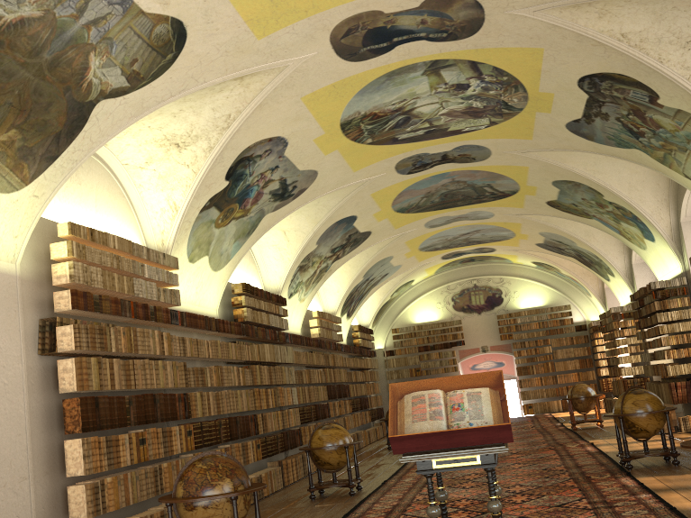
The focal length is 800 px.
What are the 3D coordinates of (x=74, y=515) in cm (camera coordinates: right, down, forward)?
(-364, 344, 1051)

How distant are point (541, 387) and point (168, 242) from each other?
26.9 m

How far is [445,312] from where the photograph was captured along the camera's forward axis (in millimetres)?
39392

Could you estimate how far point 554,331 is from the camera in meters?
37.5

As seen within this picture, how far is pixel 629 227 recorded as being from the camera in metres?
23.0

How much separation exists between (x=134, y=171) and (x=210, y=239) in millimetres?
2722

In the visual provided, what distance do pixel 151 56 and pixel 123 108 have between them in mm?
952

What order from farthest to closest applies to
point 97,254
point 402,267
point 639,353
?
point 402,267 → point 639,353 → point 97,254

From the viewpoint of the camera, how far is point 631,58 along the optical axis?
13070 mm

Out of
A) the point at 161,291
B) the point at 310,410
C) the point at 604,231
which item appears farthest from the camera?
the point at 604,231

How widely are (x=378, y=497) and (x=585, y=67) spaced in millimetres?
8376

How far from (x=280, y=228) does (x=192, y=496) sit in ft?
43.5

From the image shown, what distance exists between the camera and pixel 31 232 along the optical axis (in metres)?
10.9

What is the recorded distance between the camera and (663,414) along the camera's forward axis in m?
14.5

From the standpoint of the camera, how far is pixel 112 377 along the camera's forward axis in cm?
1165

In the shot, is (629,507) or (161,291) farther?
(161,291)

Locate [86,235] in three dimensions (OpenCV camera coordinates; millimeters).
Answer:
(-3789, -343, 11529)

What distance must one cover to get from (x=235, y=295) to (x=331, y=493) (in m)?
6.12

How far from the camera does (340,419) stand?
2722 centimetres

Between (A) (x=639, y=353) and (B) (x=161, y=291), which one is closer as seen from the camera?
(B) (x=161, y=291)

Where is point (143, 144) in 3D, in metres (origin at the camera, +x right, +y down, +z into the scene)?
(-3.53, -2.00, 13.86)

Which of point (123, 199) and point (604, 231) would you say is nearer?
point (123, 199)

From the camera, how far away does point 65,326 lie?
10924 mm
